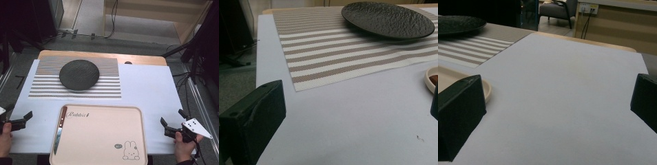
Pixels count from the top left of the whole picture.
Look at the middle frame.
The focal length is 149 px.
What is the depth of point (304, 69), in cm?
21.3
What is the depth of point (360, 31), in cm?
32.0
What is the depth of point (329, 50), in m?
0.26
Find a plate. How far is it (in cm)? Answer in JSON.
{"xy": [386, 18], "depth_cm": 36.6}
